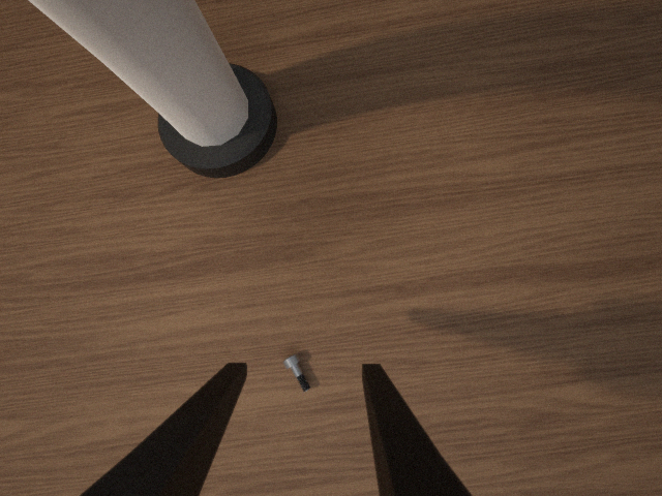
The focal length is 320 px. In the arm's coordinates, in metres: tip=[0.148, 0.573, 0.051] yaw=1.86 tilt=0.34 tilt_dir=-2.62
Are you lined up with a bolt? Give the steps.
Bolt: at (297, 370)
Spot straight below the gripper: (326, 344)
Offset right in the image ≈ -0.018 m
Offset up in the image ≈ -0.016 m
Image right, in the arm's axes = (cos(yaw), sin(yaw)) = (cos(1.86), sin(1.86)) = (-0.285, 0.958)
Image up, in the arm's axes = (-sin(yaw), cos(yaw)) = (-0.958, -0.285)
Move = offset right · image right + offset up · image up = -0.018 · (-0.285, 0.958) + (-0.016) · (-0.958, -0.285) = (0.020, -0.013) m
New position = tip + move = (0.148, 0.573) + (0.020, -0.013) = (0.168, 0.560) m
Length of the move = √(0.020² + (-0.013)²) = 0.024 m
Lined up (within 0.02 m)? 0.024 ≥ 0.02, so no
